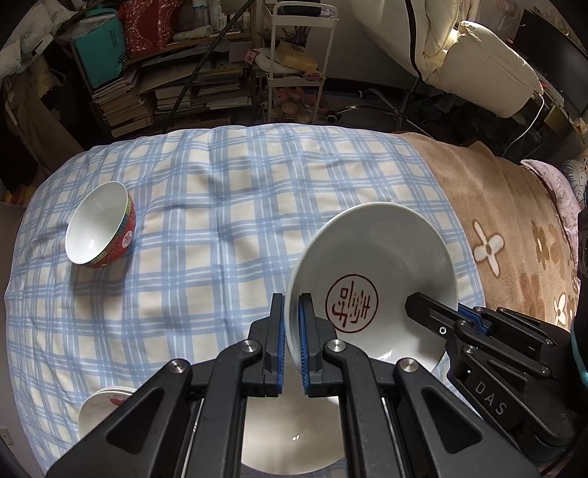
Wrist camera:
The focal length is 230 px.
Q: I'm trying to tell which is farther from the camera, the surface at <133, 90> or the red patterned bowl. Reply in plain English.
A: The surface at <133, 90> is further away.
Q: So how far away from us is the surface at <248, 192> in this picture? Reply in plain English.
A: It's about 28.4 centimetres away.
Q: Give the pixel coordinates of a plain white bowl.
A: <288, 440>
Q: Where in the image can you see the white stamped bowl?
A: <375, 282>
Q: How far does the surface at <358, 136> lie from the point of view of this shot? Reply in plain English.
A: Depth: 36.0 centimetres.
